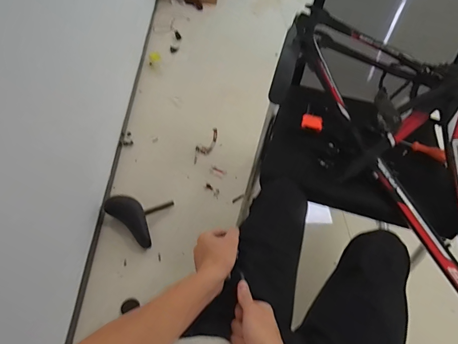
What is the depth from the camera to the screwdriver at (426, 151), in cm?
89.3
